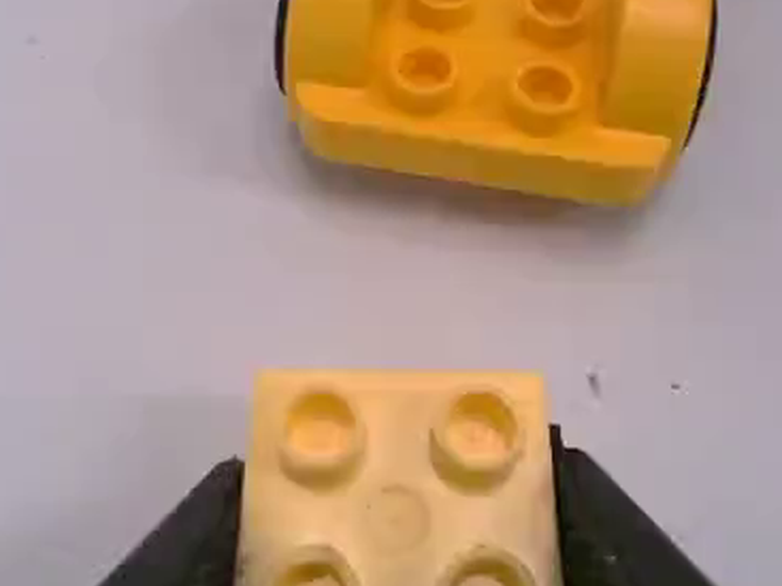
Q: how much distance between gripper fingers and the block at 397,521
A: 0.011 m
